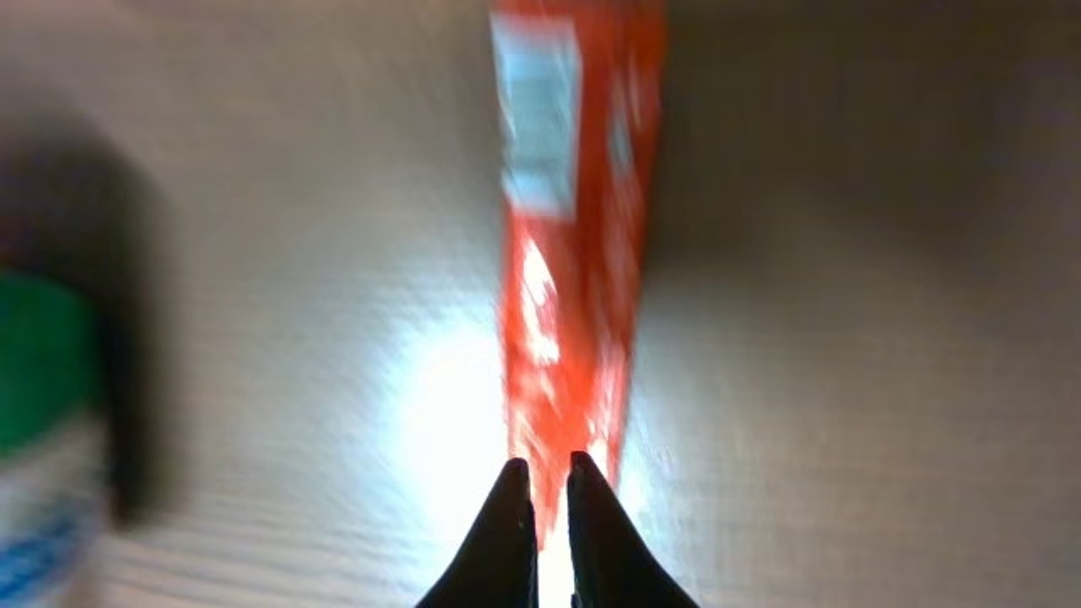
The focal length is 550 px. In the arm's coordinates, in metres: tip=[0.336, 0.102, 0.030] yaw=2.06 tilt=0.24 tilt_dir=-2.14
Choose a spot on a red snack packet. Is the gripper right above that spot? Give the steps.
Red snack packet: at (580, 49)
Where the gripper would land: (553, 422)
Offset right in the image ≈ 0.004 m
Offset up in the image ≈ 0.080 m
Image right, in the arm's axes = (cos(yaw), sin(yaw)) = (cos(2.06), sin(2.06)) = (-0.470, 0.883)
Image up, in the arm's axes = (-sin(yaw), cos(yaw)) = (-0.883, -0.470)
Move = offset right × image right + offset up × image up = 0.004 × (-0.470, 0.883) + 0.080 × (-0.883, -0.470) = (-0.073, -0.034) m
Goal = tip + move = (0.336, 0.102) + (-0.073, -0.034) = (0.263, 0.068) m
Distance to move = √((-0.073)² + (-0.034)²) = 0.081 m
Lined up (within 0.02 m)? 0.081 ≥ 0.02, so no
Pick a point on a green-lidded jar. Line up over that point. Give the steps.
Green-lidded jar: at (51, 365)
Where the gripper would land: (553, 422)
Offset right in the image ≈ -0.109 m
Offset up in the image ≈ 0.015 m
Image right, in the arm's axes = (cos(yaw), sin(yaw)) = (cos(2.06), sin(2.06)) = (-0.470, 0.883)
Image up, in the arm's axes = (-sin(yaw), cos(yaw)) = (-0.883, -0.470)
Move = offset right × image right + offset up × image up = -0.109 × (-0.470, 0.883) + 0.015 × (-0.883, -0.470) = (0.038, -0.103) m
Goal = tip + move = (0.336, 0.102) + (0.038, -0.103) = (0.374, -0.001) m
Distance to move = √(0.038² + (-0.103)²) = 0.110 m
Already lined up (within 0.02 m)? 0.110 ≥ 0.02, so no
